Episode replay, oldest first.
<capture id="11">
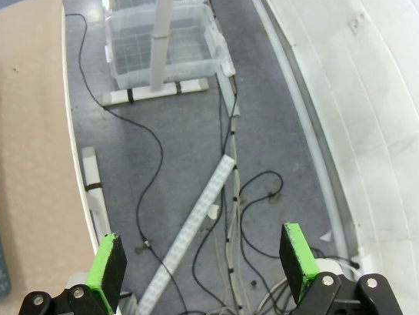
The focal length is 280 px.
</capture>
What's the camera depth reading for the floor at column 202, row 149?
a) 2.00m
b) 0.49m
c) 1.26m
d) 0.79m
c) 1.26m

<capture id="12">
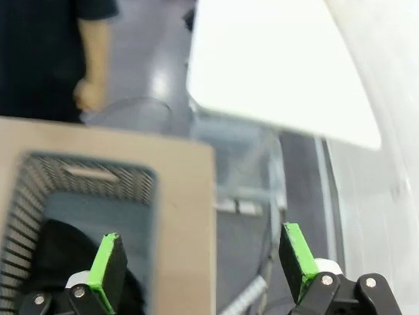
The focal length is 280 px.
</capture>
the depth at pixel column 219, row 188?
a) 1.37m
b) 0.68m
a) 1.37m

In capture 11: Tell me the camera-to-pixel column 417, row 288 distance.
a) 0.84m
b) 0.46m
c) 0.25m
a) 0.84m

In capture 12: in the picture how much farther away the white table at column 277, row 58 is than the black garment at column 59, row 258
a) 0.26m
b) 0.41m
b) 0.41m

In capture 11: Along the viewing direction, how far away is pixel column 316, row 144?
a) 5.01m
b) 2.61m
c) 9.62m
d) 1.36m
d) 1.36m

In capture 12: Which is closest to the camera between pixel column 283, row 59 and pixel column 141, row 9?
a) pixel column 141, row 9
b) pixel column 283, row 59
b) pixel column 283, row 59

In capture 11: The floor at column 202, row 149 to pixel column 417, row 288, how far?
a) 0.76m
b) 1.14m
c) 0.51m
b) 1.14m

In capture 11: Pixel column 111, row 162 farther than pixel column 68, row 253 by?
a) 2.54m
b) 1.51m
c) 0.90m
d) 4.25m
c) 0.90m

